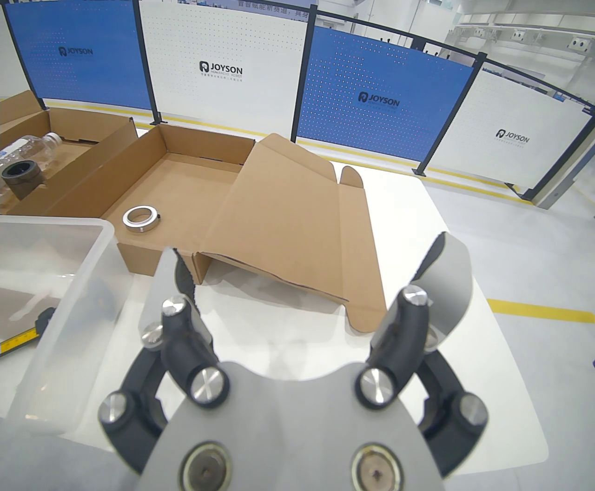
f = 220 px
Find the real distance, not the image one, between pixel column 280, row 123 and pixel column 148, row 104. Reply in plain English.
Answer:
It's about 1.43m.
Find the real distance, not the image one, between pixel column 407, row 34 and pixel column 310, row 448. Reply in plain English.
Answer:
It's about 2.60m.
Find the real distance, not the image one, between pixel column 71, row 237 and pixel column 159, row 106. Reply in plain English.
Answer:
It's about 2.75m.
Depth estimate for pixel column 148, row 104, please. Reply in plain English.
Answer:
It's roughly 2.27m from the lens.
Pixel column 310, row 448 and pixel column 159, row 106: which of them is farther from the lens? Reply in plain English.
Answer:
I think pixel column 159, row 106.
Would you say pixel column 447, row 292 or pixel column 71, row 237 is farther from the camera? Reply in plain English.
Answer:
Pixel column 71, row 237 is the more distant one.
